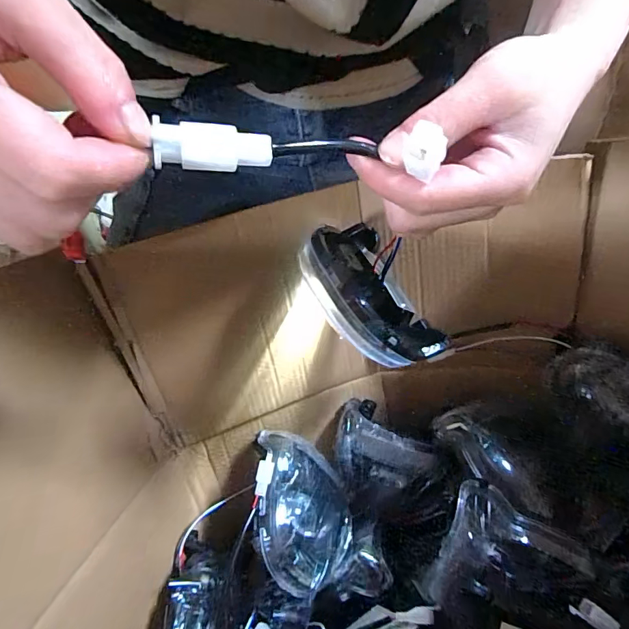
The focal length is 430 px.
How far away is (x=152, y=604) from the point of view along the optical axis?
0.386 meters

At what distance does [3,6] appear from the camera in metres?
0.111

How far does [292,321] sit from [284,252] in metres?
0.070

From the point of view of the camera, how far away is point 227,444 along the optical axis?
0.455 metres

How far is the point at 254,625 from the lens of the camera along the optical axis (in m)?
0.369

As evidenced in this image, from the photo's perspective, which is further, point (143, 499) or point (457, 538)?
point (143, 499)

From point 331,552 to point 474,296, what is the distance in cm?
28.8

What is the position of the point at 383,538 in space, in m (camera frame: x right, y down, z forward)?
(0.072, 0.232, 0.444)

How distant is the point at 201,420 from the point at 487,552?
0.887 ft

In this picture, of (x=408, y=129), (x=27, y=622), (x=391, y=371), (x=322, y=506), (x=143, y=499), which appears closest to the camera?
(x=408, y=129)

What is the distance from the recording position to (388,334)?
0.295 meters

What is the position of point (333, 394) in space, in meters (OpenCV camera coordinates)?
(0.022, 0.089, 0.481)

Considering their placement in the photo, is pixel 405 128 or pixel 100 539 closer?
pixel 405 128

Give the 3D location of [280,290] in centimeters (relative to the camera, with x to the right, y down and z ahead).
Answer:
(-3.2, -2.3, 40.5)

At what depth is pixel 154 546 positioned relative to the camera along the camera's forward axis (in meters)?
0.393

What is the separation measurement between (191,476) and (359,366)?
0.691ft

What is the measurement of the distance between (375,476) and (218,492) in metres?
0.170

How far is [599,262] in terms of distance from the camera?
367 millimetres

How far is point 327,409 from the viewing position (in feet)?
1.594

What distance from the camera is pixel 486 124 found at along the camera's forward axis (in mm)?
167

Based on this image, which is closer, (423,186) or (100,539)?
(423,186)

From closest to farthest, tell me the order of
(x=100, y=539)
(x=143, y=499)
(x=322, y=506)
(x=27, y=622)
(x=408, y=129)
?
(x=408, y=129) < (x=27, y=622) < (x=100, y=539) < (x=143, y=499) < (x=322, y=506)

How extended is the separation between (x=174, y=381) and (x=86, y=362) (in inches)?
3.09
